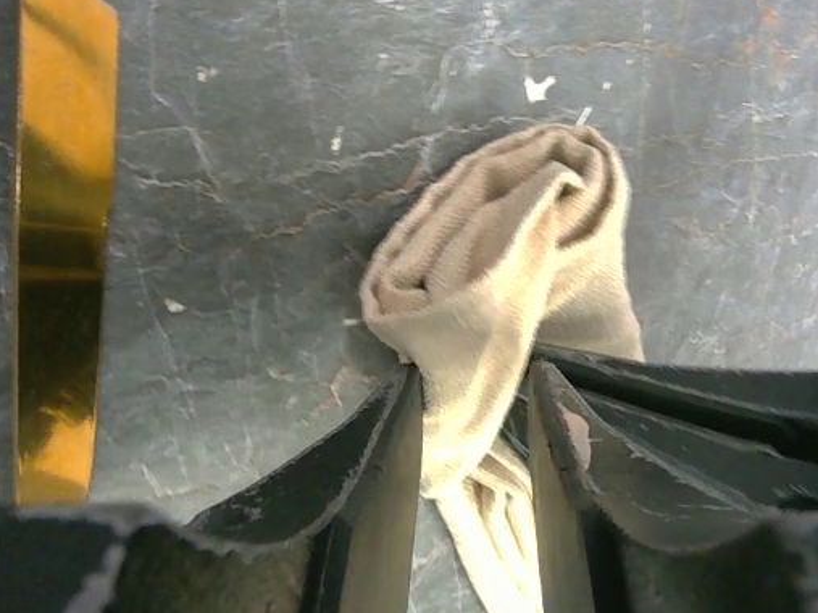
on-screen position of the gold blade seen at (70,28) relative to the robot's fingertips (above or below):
Above
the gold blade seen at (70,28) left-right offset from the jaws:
Left 0.059 m
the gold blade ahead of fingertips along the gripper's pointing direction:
0.015 m
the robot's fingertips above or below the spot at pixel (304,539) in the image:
Above
